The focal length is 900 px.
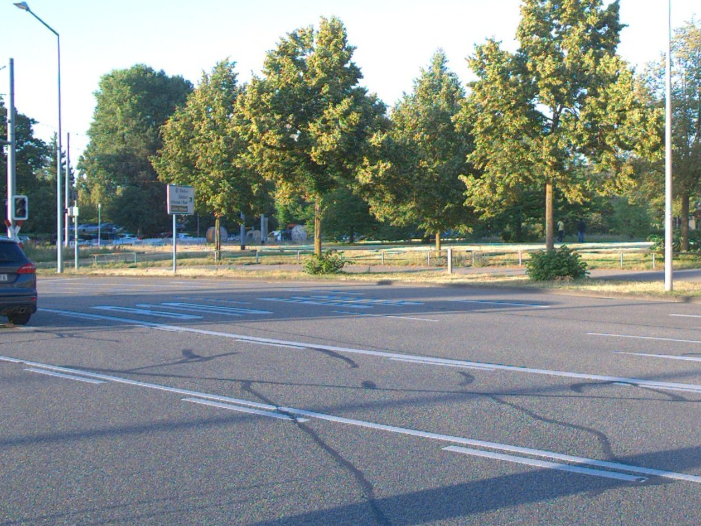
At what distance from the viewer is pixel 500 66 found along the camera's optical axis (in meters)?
25.3

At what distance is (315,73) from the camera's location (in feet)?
112

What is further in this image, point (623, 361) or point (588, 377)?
point (623, 361)

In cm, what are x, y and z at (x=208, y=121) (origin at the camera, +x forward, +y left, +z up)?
(4486, 700, 662)

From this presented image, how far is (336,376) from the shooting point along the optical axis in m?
9.71

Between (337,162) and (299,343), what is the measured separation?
21.0 meters

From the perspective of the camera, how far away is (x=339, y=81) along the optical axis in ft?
114

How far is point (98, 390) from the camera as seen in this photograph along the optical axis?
29.5ft

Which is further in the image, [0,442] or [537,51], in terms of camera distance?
[537,51]

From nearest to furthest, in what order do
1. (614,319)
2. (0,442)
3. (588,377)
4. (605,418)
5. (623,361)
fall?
(0,442) < (605,418) < (588,377) < (623,361) < (614,319)

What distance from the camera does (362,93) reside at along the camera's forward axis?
115ft

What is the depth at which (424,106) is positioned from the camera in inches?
1598

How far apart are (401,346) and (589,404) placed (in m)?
4.62

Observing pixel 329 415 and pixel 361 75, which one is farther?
pixel 361 75

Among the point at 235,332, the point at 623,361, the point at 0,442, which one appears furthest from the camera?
the point at 235,332

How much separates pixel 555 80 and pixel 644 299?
280 inches

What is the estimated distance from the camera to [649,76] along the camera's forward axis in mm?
34495

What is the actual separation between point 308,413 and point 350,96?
28042 millimetres

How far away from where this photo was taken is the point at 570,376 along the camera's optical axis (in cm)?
979

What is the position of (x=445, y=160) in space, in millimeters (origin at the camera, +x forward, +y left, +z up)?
(39899, -4252, 4357)

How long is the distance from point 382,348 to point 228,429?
5.21m

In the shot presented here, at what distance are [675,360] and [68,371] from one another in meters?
7.11

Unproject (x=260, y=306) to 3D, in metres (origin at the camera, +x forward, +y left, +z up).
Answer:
(19.67, 1.94, -0.89)
